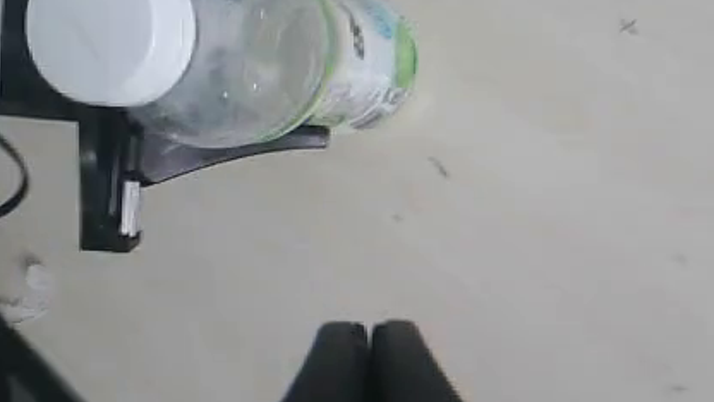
### If the wrist turned the camera toward the bottle at (201, 33), would it be turning right or left?
left

### Could a small leftward step, from the camera's view, help line the gripper up with the cap at (110, 24)?
yes

### To bring the cap at (110, 24) to the middle of the view, should the image content be dragged left or right?
right

